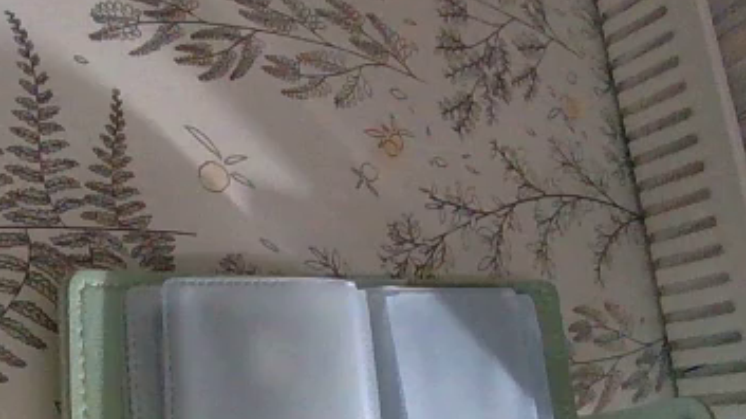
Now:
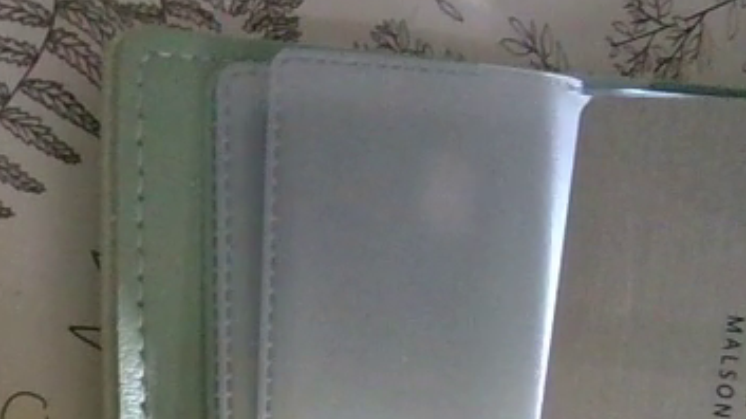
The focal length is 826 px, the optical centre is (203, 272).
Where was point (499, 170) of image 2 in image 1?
[298, 339]
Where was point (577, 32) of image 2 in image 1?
[357, 253]
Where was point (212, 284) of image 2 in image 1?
[128, 415]
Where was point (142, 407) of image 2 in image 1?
out of view
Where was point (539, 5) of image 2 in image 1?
[329, 238]
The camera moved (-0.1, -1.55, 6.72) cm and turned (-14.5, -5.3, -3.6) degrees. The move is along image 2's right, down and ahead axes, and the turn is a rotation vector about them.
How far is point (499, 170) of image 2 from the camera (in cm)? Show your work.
Match in image 1: (298, 339)
Lens distortion: small
With the camera's turn undone = (298, 339) rotated by (14.5, 5.3, 3.6) degrees = (380, 136)
Parallax in x = 380 − 499 = -119 px
Pixels from centre = 380 − 203 = 177 px
Depth = (focal length × move right − pixels from centre × move ahead) ÷ parallax = (826 × (-0.1) − 177 × 6.72) ÷ (-119) = (-82.6 − 1189.44) ÷ (-119) = -1272.04 ÷ (-119) = 10.7 cm
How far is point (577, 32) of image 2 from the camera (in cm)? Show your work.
Match in image 1: (357, 253)
Lens distortion: small
With the camera's turn undone = (357, 253) rotated by (14.5, 5.3, 3.6) degrees = (453, 48)
Parallax in x = 453 − 577 = -124 px
Pixels from centre = 453 − 203 = 250 px
Depth = (focal length × move right − pixels from centre × move ahead) ÷ parallax = (826 × (-0.1) − 250 × 6.72) ÷ (-124) = (-82.6 − 1680) ÷ (-124) = -1762.6 ÷ (-124) = 14.2 cm
